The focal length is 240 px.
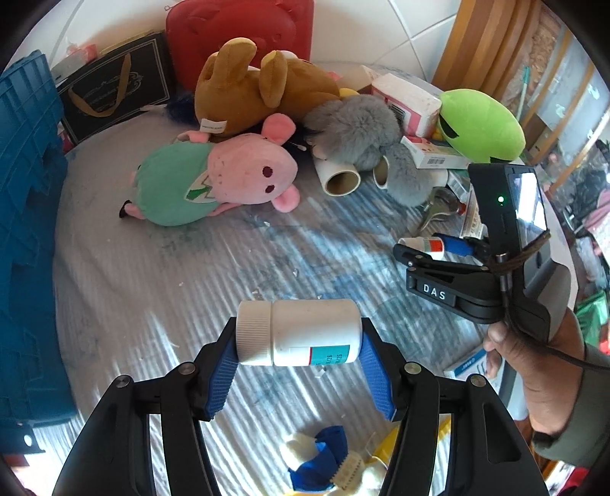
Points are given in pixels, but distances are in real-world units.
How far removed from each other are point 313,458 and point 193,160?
0.878 feet

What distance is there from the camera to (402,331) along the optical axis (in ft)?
0.690

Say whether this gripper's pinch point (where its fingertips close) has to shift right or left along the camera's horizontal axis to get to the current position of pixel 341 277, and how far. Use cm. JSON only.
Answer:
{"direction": "right", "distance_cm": 4.2}

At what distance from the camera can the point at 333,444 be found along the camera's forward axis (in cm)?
13.8

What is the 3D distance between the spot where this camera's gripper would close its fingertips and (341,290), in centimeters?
10.3

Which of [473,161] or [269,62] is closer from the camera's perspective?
[269,62]

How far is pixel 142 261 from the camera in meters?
0.220

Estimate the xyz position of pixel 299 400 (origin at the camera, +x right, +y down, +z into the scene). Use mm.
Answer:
(0, 122, 179)

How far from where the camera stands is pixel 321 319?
10.2cm

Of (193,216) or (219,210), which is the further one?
(219,210)

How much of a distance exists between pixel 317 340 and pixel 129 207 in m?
0.269

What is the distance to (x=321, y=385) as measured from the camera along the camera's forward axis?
18.6 centimetres

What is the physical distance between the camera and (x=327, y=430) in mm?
160

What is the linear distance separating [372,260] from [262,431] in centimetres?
19.8

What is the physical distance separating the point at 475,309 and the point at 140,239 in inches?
12.83

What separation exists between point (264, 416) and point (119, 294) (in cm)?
19.6

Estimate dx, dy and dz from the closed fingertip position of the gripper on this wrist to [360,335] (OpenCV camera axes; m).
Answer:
(0.028, 0.000, -0.030)

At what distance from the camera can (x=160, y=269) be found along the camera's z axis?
218 mm

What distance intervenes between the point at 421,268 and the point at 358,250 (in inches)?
3.17

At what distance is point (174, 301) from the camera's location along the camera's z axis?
8.11 inches

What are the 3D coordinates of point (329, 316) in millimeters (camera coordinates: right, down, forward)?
(13, 25, 103)

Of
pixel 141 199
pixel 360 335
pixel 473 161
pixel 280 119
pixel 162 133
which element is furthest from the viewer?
pixel 162 133

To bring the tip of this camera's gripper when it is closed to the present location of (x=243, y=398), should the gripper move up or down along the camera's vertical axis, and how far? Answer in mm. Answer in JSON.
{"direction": "down", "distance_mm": 85}

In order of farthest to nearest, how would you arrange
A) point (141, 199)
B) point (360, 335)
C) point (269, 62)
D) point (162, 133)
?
point (162, 133) → point (141, 199) → point (269, 62) → point (360, 335)

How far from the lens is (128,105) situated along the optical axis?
0.315m

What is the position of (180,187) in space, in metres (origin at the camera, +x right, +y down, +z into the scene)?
(-0.111, -0.068, 0.190)

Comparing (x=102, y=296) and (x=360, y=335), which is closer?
(x=360, y=335)
